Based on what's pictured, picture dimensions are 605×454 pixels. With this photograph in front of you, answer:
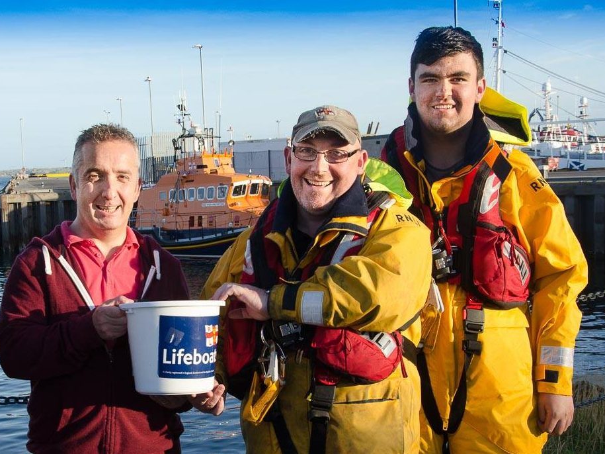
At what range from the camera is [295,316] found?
2481mm

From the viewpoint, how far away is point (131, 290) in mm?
2741

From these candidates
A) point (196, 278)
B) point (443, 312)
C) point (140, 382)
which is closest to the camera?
point (140, 382)

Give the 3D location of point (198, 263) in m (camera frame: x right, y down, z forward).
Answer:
(-3.81, 1.32, 26.27)

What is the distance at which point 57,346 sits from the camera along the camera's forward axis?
8.05ft

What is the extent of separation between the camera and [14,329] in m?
2.48

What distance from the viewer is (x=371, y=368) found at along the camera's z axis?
2480mm

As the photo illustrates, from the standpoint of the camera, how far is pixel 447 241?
3189 millimetres

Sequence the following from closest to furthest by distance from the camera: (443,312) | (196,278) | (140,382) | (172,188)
(140,382)
(443,312)
(196,278)
(172,188)

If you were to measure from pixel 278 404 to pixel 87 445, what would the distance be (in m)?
0.69

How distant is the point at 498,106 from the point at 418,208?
0.70m

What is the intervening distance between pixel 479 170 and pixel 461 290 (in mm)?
544

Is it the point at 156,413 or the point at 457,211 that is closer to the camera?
the point at 156,413

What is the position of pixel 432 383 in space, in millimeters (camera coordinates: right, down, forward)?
(576, 696, 3181)

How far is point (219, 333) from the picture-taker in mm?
2848

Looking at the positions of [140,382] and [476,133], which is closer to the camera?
[140,382]

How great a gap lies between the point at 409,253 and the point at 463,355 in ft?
2.84

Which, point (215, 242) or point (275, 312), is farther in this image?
point (215, 242)

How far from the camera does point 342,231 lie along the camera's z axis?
8.55 feet

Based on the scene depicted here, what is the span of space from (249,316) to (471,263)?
1.10 meters

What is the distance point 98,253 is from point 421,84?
1.62 m

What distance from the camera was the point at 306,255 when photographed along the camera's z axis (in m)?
2.68

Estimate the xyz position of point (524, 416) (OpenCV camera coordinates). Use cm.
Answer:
(96, 82, 309)
